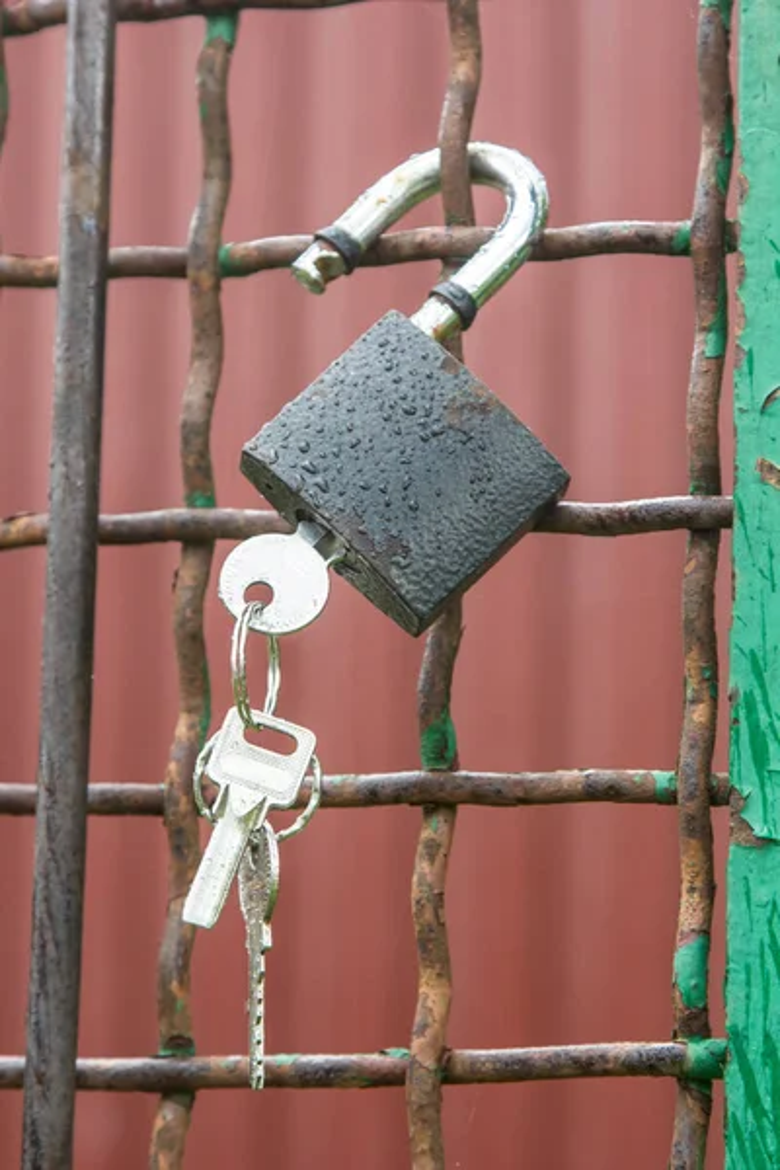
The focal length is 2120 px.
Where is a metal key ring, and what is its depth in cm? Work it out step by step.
Location: (240, 665)
Edge pixels: (248, 601), (256, 730)
Size in the image = sqrt((256 - 248)**2 + (730 - 601)**2) = 129 px
Actual size ~ 2.8 cm
Depth = focal length * actual size / size in the image = 2120 * 2.8 / 129 = 46.0 cm
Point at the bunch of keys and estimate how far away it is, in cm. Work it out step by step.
Location: (258, 763)
Edge pixels: (250, 1083), (277, 537)
Size in the image = sqrt((277 - 250)**2 + (1083 - 537)**2) = 547 px
Actual size ~ 11.8 cm
Depth = focal length * actual size / size in the image = 2120 * 11.8 / 547 = 45.7 cm
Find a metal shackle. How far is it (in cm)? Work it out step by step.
Location: (418, 190)
Edge pixels: (293, 268), (548, 203)
Size in the image = sqrt((548 - 293)**2 + (268 - 203)**2) = 263 px
Actual size ~ 6.4 cm
Depth = focal length * actual size / size in the image = 2120 * 6.4 / 263 = 51.6 cm
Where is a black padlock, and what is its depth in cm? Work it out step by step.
Location: (414, 416)
Edge pixels: (390, 615), (437, 151)
Size in the image = sqrt((437 - 390)**2 + (615 - 151)**2) = 466 px
Actual size ~ 10.7 cm
Depth = focal length * actual size / size in the image = 2120 * 10.7 / 466 = 48.7 cm
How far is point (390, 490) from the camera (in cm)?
47.7
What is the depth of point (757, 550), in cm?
51.3
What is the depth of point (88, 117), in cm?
55.6
